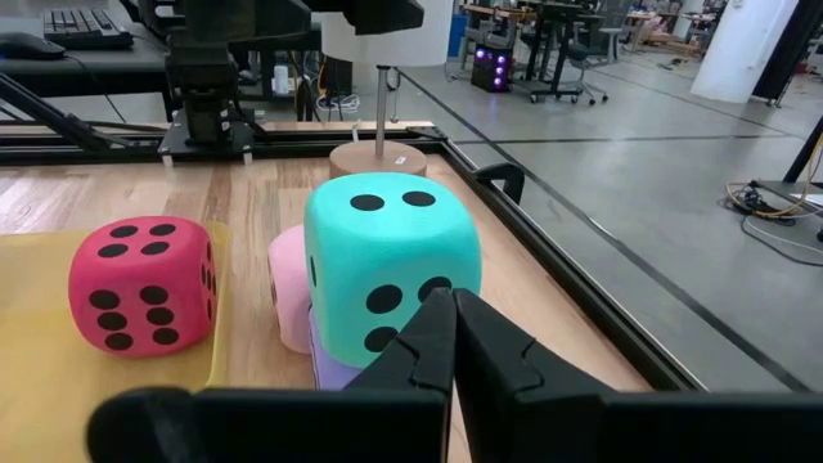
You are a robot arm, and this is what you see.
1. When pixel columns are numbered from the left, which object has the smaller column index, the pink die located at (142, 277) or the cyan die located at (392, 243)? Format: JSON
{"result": "the pink die"}
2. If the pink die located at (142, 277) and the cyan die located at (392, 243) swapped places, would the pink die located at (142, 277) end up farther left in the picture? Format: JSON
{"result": "no"}
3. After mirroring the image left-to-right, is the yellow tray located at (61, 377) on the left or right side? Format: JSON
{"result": "right"}
